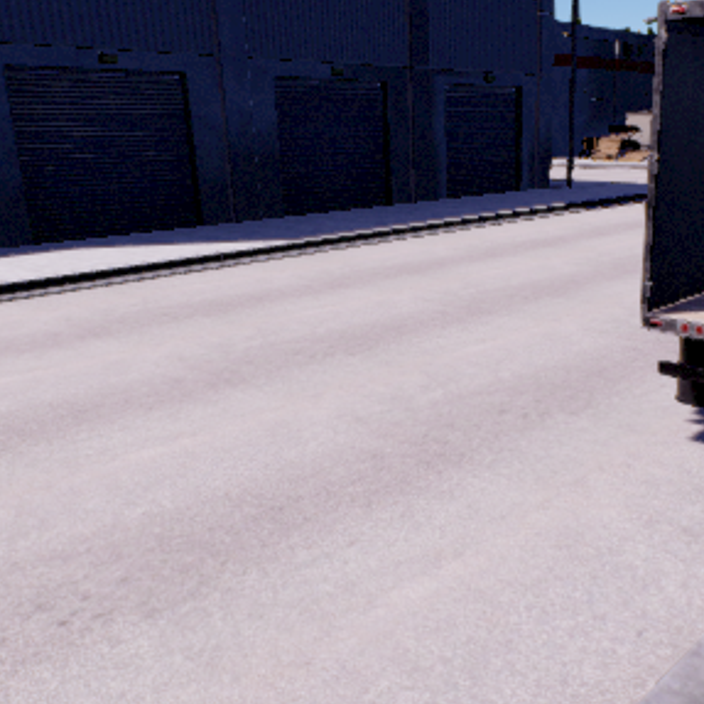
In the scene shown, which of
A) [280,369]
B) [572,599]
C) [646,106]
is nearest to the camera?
[572,599]

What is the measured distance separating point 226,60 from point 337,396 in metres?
17.9

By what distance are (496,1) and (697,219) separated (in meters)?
27.5

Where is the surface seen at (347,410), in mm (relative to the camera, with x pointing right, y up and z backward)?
(-8, -685, -9028)

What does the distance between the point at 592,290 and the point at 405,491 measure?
925 cm

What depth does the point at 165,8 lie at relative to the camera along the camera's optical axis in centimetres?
2323

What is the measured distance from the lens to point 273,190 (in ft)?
87.0

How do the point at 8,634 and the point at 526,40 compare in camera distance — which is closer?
the point at 8,634

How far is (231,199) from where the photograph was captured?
2549cm

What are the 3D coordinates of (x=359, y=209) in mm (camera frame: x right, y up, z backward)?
(428, 5039, -28463)

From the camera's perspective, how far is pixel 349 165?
28.8 metres

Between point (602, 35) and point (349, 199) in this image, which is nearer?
point (349, 199)

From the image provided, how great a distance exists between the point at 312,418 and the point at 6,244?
1559 centimetres

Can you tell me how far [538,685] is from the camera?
436 centimetres

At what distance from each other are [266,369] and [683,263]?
5.60 m

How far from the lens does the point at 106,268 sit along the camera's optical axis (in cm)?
1759

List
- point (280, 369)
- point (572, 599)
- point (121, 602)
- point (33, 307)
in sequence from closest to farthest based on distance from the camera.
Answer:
point (572, 599), point (121, 602), point (280, 369), point (33, 307)

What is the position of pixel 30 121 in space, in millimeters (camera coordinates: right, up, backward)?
(-8103, 5907, -21847)

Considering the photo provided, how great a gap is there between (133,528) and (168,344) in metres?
5.97

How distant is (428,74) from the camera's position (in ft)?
97.8

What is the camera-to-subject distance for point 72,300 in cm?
1589

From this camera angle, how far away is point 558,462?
23.9ft

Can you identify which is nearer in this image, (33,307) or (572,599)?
(572,599)
